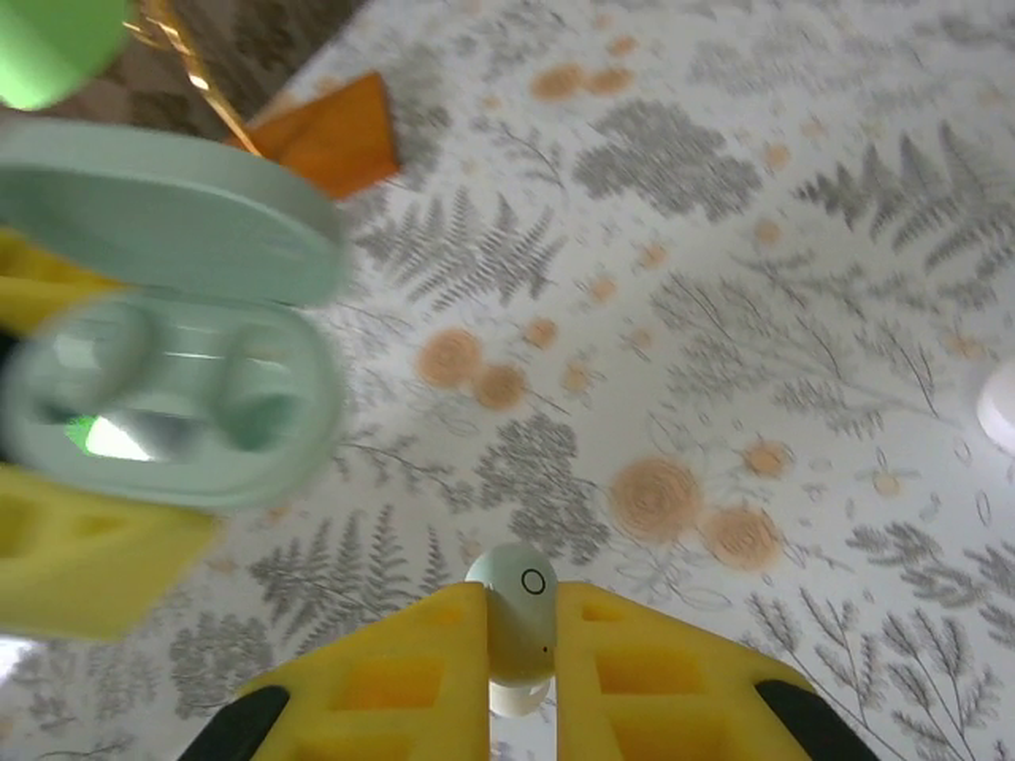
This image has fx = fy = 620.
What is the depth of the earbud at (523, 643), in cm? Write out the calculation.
Actual size ≈ 2.8 cm
Endpoints: (504, 543), (536, 708)
Size in the image = √((536 − 504)² + (708 − 543)²) = 168 px
Distance from the camera = focal length × actual size / size in the image = 620 × 2.8 / 168 = 10.3 cm
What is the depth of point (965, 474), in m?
0.26
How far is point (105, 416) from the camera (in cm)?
10.5
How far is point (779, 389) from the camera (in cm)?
29.7
